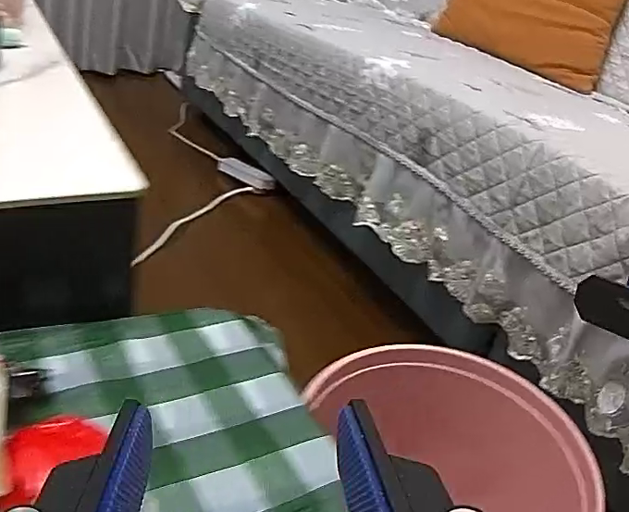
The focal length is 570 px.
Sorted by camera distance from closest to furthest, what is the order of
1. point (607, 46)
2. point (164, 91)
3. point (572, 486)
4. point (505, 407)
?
point (572, 486)
point (505, 407)
point (607, 46)
point (164, 91)

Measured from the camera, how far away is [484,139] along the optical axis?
29.74 inches

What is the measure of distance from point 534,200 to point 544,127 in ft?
0.383

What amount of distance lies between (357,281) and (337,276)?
0.135 feet

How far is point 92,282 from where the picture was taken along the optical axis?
0.361 m

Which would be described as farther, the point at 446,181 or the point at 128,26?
the point at 128,26

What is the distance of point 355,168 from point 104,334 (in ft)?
2.327

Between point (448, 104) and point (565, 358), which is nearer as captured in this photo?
point (565, 358)

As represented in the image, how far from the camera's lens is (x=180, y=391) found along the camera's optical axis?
13.34 inches

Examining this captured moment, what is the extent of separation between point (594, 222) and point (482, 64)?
66.0 cm

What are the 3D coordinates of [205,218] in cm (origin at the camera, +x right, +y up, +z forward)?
(-23.1, 8.2, 119.7)

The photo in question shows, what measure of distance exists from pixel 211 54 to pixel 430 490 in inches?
62.10

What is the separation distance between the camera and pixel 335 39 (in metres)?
1.076

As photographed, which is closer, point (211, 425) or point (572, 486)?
point (211, 425)

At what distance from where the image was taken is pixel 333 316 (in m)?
0.984

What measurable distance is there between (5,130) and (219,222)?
80.1cm

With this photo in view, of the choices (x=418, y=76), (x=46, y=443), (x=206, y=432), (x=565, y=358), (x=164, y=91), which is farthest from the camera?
(x=164, y=91)

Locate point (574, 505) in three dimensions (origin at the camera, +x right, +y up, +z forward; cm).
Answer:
(21.3, -19.3, 38.9)

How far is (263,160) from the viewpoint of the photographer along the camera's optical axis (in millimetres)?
1347

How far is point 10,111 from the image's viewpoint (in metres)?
0.430

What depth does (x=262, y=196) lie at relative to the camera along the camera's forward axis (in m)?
1.335

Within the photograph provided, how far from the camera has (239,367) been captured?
370mm

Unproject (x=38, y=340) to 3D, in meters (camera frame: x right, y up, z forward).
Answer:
(-0.183, -0.056, 0.345)
